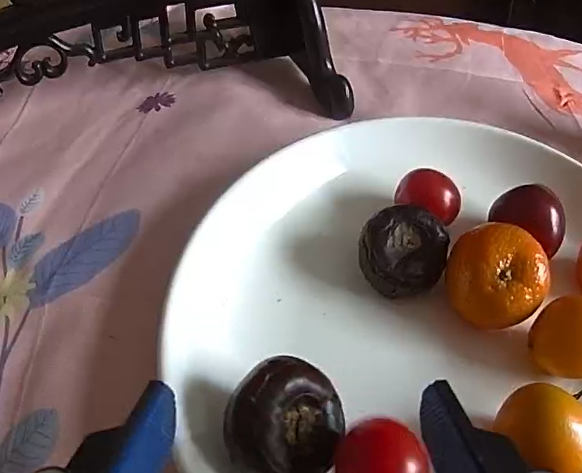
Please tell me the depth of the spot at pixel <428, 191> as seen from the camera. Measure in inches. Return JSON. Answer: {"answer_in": 8.5}
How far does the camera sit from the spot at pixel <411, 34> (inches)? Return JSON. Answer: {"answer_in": 16.0}
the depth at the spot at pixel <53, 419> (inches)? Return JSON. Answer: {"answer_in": 6.5}
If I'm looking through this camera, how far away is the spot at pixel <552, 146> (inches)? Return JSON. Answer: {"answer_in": 12.0}
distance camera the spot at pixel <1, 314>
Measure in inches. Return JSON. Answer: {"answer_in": 7.8}
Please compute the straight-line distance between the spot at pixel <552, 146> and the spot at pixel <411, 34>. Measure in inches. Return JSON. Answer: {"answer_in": 6.9}
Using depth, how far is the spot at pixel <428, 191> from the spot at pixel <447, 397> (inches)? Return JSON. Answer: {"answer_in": 5.0}
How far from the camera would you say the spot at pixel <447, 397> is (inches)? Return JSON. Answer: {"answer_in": 4.2}
